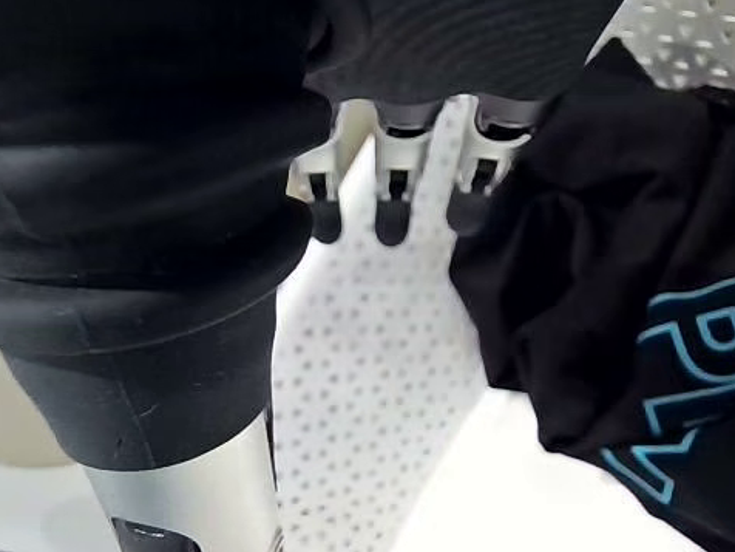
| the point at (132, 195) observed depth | 5 centimeters. |
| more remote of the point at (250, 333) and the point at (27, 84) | The point at (250, 333). |
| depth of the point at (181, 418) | 6 centimeters. |
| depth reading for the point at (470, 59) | 8 centimeters. |
